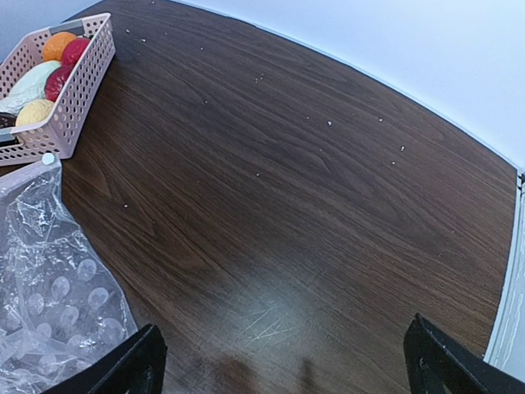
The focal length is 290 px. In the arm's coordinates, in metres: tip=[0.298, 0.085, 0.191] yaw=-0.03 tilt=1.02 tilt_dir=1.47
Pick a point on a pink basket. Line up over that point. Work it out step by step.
Pink basket: pixel (54, 135)
Going straight down, the gripper lands at: (263, 353)
Error right in the picture ≈ -0.274 m
Error up in the picture ≈ 0.212 m
Picture right, in the arm's axes = (cos(yaw), sin(yaw)) = (cos(-0.03), sin(-0.03)) = (1.000, -0.030)
Picture up, in the arm's axes = (-sin(yaw), cos(yaw)) = (0.030, 1.000)
Move = error right × picture right + error up × picture up = -0.274 × (1.000, -0.030) + 0.212 × (0.030, 1.000) = (-0.268, 0.220) m
Target = tip + move = (0.298, 0.085) + (-0.268, 0.220) = (0.030, 0.305) m
Length of the move = √((-0.268)² + 0.220²) = 0.347 m
Already lined up (within 0.02 m)? 0.347 ≥ 0.02, so no
